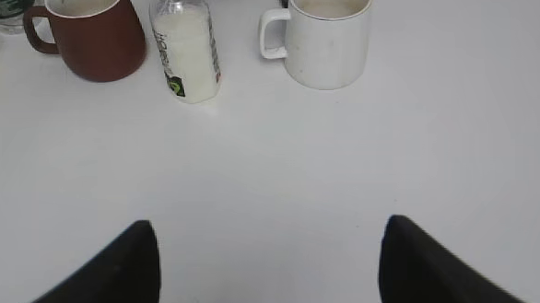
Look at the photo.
Q: How far left/right, up/down and in/out from the fingertips is the milk?
A: left 71 mm, then up 10 mm, then forward 311 mm
